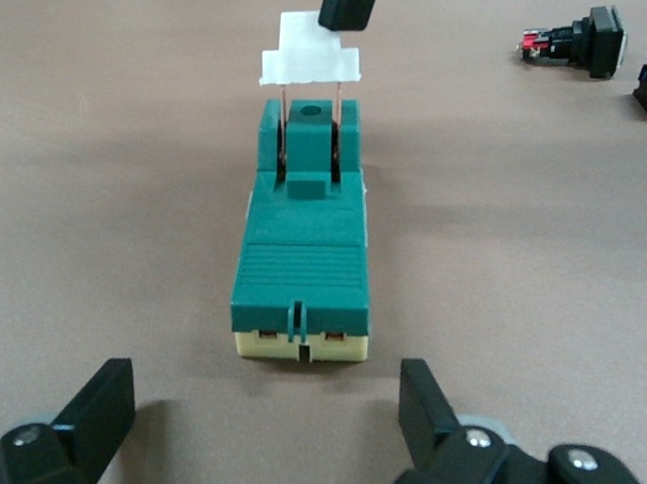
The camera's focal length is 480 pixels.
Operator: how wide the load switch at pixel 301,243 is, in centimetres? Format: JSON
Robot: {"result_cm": 4.3}
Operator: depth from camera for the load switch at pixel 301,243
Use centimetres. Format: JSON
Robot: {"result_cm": 16.7}
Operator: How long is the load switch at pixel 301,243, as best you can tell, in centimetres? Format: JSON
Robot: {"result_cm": 14.2}
